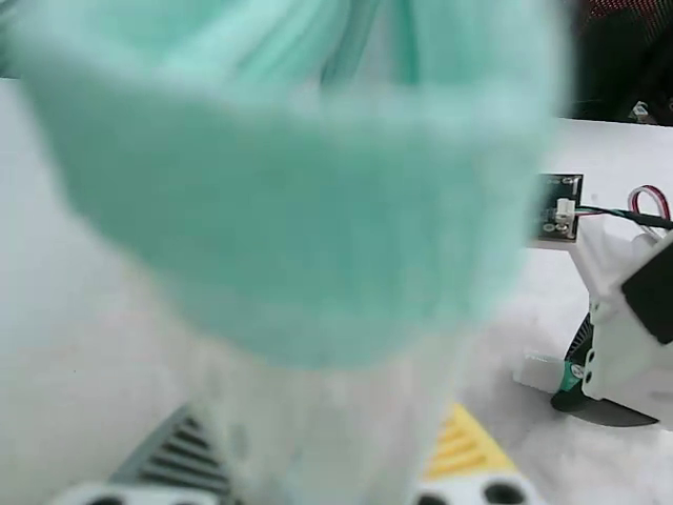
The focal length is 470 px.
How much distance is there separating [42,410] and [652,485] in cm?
31.2

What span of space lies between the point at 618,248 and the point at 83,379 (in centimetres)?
28.1

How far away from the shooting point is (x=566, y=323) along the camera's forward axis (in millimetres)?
303

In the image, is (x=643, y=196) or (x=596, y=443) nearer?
(x=596, y=443)

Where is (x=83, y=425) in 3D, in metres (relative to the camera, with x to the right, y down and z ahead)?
(-0.130, 0.089, 0.246)

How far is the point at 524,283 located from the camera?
327 mm

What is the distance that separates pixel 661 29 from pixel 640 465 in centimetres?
52.1

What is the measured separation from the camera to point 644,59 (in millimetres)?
576

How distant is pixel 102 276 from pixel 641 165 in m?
0.456

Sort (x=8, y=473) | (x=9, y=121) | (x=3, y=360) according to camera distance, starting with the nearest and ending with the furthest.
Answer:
(x=8, y=473), (x=3, y=360), (x=9, y=121)

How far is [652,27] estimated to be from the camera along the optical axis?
1.767 feet

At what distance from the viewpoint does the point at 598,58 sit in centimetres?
57.2

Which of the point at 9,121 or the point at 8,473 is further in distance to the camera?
the point at 9,121

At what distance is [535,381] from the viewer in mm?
266

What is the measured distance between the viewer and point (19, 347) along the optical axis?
28.0cm

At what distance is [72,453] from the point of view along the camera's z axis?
0.772ft

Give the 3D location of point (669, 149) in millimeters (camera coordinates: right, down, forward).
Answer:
(315, -97, 449)

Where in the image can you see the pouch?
[296,179]
